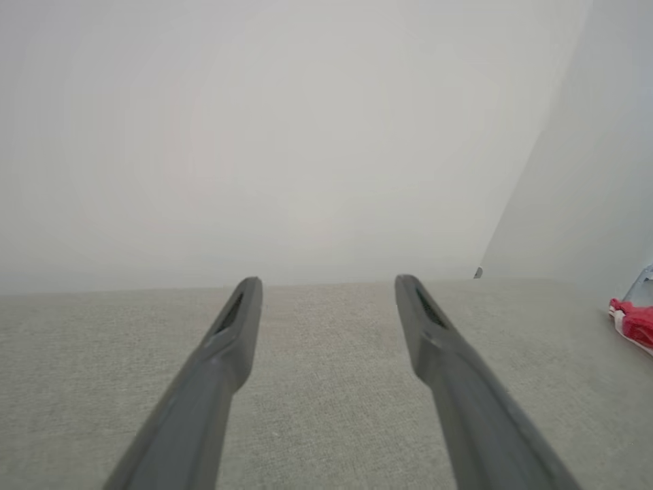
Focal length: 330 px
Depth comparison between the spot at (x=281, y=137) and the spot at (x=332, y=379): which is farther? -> the spot at (x=281, y=137)
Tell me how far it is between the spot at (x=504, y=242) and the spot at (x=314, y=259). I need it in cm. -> 51.2 cm
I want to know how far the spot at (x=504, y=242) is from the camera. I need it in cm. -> 80.9 cm
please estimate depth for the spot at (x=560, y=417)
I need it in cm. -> 26.7 cm
